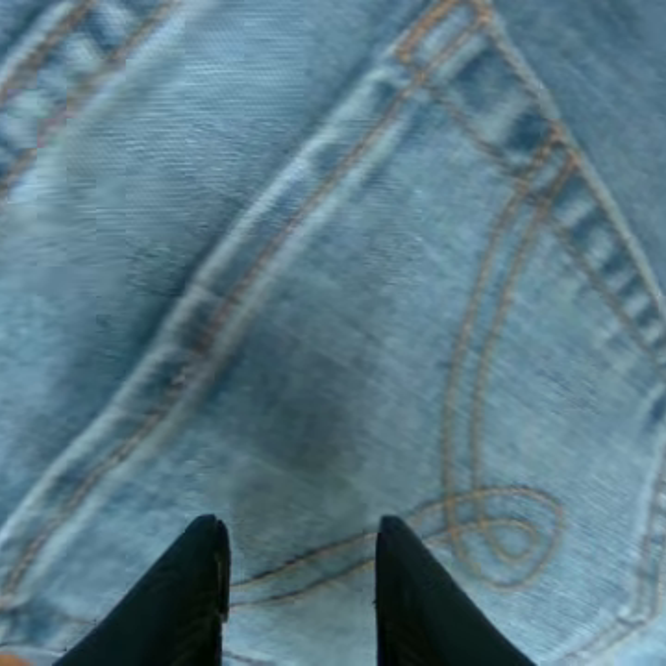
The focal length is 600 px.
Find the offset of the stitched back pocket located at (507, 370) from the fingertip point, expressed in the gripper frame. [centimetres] 4.5cm right, 0.7cm up, 4.4cm forward
